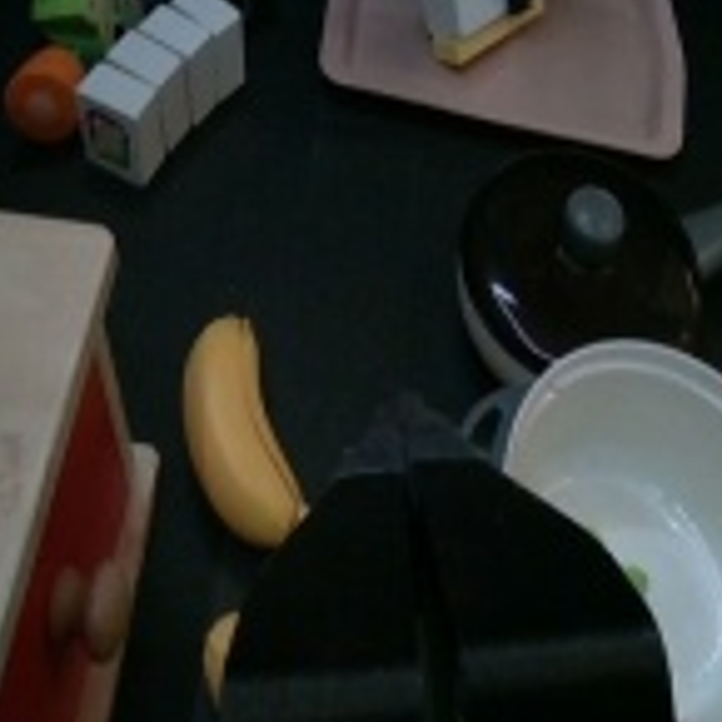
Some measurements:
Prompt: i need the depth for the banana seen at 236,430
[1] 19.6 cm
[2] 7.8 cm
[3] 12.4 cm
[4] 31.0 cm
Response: 4

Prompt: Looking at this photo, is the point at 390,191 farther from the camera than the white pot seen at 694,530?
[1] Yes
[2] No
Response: 1

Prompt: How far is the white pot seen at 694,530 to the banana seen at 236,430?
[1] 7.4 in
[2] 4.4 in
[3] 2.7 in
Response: 1

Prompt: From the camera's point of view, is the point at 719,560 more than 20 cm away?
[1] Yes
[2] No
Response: 1

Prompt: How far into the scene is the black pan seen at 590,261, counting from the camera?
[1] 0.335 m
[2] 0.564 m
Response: 1

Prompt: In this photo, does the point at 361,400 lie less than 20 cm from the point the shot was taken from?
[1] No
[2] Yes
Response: 1

